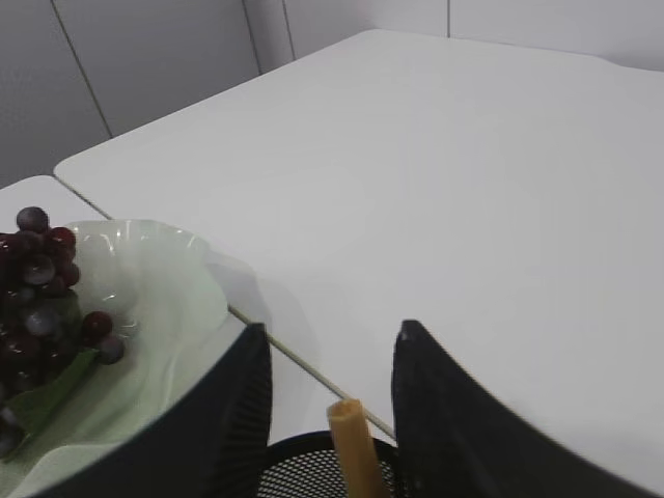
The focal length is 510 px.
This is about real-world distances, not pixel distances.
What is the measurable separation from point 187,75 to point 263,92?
39.6cm

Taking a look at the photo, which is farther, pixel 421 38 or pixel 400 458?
pixel 421 38

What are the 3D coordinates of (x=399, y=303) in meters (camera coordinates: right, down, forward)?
(0.046, 0.052, 0.356)

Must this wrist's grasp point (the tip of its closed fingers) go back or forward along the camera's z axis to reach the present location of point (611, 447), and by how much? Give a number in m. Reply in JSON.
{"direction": "forward", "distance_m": 0.133}

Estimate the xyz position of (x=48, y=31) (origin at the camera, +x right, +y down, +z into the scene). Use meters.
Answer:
(-0.478, -0.330, 0.858)

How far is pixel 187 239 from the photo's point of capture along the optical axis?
0.363 m

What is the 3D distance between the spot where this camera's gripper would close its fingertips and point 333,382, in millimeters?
201

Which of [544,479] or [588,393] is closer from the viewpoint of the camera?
[544,479]

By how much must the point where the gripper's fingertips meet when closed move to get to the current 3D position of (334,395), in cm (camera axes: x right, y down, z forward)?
(0.1, 7.3, 18.1)

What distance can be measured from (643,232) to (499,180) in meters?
0.125

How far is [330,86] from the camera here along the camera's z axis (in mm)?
717

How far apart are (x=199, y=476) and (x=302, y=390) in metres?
0.254

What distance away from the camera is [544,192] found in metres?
0.438

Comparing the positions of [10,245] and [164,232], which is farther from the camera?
[164,232]

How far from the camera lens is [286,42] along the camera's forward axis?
1071 millimetres

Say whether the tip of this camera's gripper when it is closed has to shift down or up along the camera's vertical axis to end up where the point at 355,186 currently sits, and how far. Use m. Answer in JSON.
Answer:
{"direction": "up", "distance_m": 0.067}

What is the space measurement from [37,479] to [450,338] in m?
0.230

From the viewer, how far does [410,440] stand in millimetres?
102

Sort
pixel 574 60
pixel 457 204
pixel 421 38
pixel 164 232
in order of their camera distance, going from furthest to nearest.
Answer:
1. pixel 421 38
2. pixel 574 60
3. pixel 457 204
4. pixel 164 232

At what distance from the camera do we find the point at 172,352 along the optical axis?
338 millimetres

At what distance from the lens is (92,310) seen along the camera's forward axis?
0.375m

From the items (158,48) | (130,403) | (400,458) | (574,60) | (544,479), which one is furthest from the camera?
(158,48)

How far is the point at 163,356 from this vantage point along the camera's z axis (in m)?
0.339

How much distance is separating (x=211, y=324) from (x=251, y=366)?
21.5 cm

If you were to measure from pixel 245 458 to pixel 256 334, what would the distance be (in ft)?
0.082

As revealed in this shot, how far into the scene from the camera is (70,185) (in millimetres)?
579

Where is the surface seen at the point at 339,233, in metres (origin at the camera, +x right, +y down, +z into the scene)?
(0.005, 0.004, 0.431)
